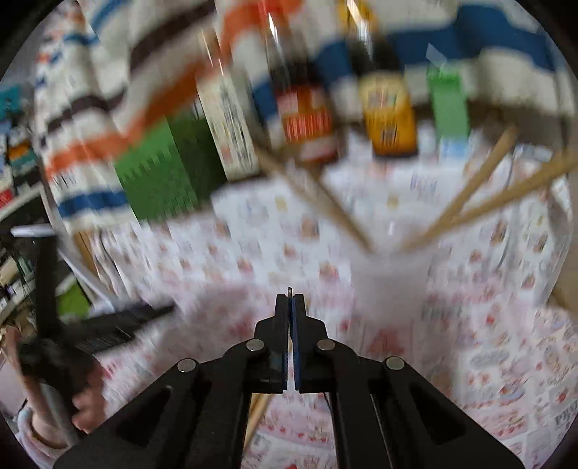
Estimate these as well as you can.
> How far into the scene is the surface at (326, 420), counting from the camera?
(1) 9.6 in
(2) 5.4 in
2
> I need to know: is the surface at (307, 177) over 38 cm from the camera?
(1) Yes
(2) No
2
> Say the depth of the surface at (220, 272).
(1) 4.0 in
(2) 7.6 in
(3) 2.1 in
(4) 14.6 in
4
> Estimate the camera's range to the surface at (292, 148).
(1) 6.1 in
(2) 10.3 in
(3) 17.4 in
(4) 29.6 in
2
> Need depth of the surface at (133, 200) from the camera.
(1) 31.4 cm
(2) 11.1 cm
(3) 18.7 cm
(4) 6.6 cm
1
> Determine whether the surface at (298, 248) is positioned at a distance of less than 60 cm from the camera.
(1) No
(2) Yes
2
